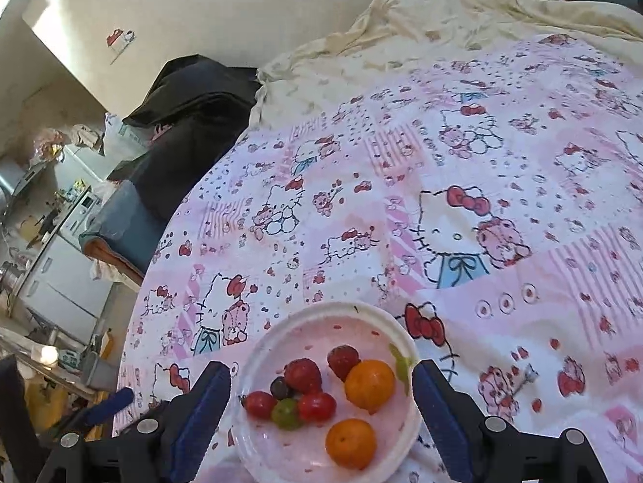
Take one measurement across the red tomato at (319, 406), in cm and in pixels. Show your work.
True span ≈ 3.5 cm
Opposite edges: (297, 408), (336, 406)
Span in the image = sqrt((336 - 297)^2 + (408 - 406)^2) = 39 px
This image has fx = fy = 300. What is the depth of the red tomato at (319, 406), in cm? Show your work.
Distance = focal length * true span / span in the image = 300 * 3.5 / 39 = 26.9 cm
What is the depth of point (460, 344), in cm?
22.7
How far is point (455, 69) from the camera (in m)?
0.495
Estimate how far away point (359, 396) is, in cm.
23.5
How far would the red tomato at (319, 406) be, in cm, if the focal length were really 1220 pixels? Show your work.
Distance = focal length * true span / span in the image = 1220 * 3.5 / 39 = 109.5 cm
